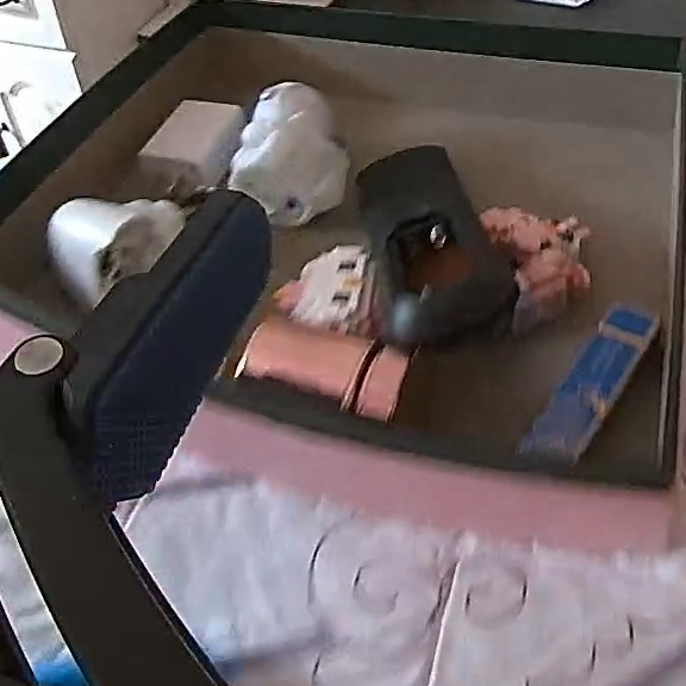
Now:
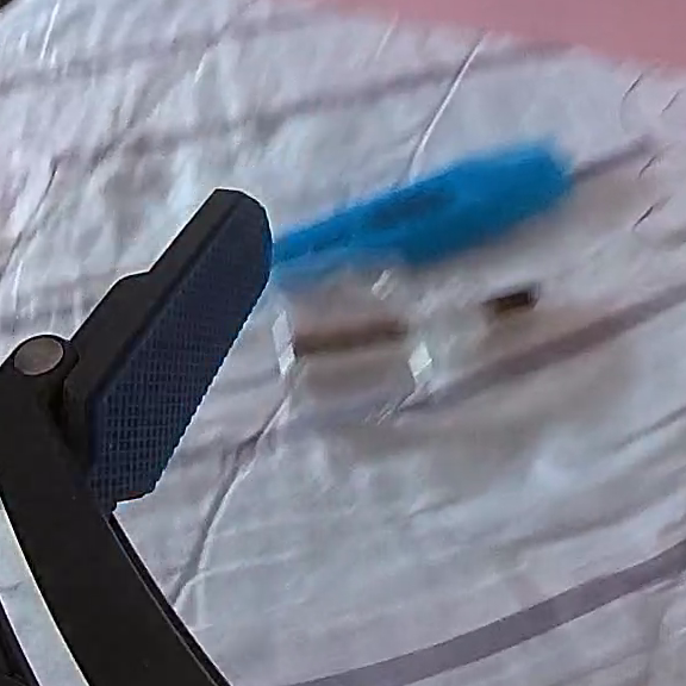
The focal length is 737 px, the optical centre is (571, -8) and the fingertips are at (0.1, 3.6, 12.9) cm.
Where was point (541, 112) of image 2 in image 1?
[217, 573]
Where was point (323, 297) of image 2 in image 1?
out of view
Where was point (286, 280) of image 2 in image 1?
out of view
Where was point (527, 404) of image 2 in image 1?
out of view
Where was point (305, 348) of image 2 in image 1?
out of view
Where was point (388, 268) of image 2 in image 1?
out of view
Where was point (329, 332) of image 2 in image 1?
out of view
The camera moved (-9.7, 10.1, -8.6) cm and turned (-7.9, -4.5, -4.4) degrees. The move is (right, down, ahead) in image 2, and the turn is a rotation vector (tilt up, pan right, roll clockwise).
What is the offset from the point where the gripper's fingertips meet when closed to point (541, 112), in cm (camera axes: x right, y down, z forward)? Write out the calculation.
In image 1: (217, 573)
Lens distortion: too large to triangulate
Depth by eye ≈ 26.8 cm
Right of the camera = (x - centre x) · depth / focal length = (541 - 571) · 26.8 / 737 = -1.1 cm
Down from the camera = (y - centre y) · depth / focal length = (112 - (-8)) · 26.8 / 737 = 4.4 cm
From the fingertips = (right, down, depth) - fingertips = (-1.1, 4.4, 26.8) - (0.1, 3.6, 12.9) = (-1.2, 0.8, 13.9) cm
Between the fingers? no
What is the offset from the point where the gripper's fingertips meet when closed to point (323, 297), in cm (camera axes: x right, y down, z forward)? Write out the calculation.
In image 1: out of view, so can't triangulate
Depth by eye ≈ 17.9 cm
Right of the camera ≈ -6.7 cm
Down from the camera ≈ 8.2 cm
From the fingertips = (right, down, depth) - fingertips = (-6.7, 8.2, 17.9) - (0.1, 3.6, 12.9) = (-6.8, 4.6, 5.0) cm
Between the fingers? no
